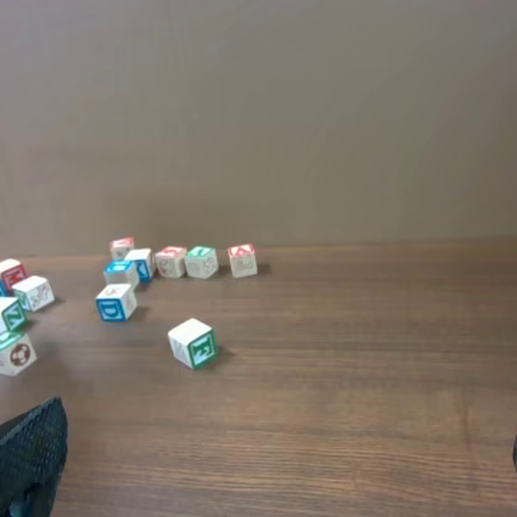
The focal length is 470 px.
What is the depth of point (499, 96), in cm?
54.3
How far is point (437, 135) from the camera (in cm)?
57.0
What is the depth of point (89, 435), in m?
0.361
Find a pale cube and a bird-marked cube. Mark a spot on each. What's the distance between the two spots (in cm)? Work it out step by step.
Pale cube: at (32, 289), depth ≈ 54.7 cm
Bird-marked cube: at (115, 300), depth ≈ 50.3 cm
Offset across the image ≈ 11.6 cm
Depth offset = 54.7 − 50.3 = 4.4 cm
Straight-line distance = √(offset across the image² + depth offset²) = √(11.6² + 4.4²) = 12.4 cm
